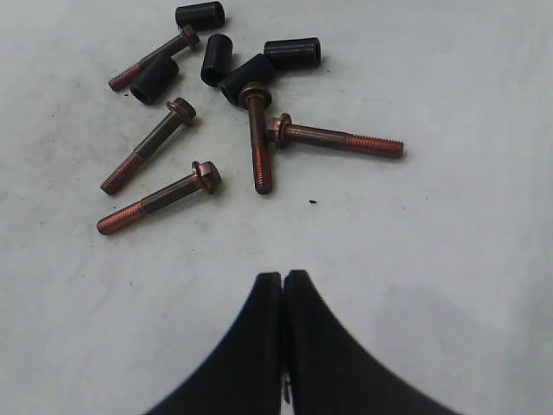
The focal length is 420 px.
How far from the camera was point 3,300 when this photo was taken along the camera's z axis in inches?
8.86

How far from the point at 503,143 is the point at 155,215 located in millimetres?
176

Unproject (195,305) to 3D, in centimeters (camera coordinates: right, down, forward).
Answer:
(-3.8, 5.3, 19.4)

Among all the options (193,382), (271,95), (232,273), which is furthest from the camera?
(271,95)

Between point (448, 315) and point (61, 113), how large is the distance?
27.7 cm

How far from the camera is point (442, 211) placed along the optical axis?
0.187m

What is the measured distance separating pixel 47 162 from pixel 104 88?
0.066 metres

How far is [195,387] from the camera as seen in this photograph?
0.074 m

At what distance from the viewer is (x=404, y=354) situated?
160 millimetres

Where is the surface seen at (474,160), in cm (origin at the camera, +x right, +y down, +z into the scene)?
(9.0, -1.3, 19.7)

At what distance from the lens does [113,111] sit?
288 mm

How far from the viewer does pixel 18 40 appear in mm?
378

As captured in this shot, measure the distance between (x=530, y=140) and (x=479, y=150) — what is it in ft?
0.070

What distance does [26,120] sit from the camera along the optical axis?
1.012 ft

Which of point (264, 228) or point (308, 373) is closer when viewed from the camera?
point (308, 373)

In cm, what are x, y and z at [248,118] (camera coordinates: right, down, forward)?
(-1.9, -4.2, 25.2)

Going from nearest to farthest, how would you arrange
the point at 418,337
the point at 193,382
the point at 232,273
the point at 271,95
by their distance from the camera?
1. the point at 193,382
2. the point at 418,337
3. the point at 232,273
4. the point at 271,95

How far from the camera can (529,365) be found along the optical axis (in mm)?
147

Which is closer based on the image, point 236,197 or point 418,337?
point 418,337

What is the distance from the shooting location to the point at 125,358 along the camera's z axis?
189mm

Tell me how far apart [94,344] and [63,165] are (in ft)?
0.410

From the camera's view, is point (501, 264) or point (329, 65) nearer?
point (501, 264)

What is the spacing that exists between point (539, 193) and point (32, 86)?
0.345 m
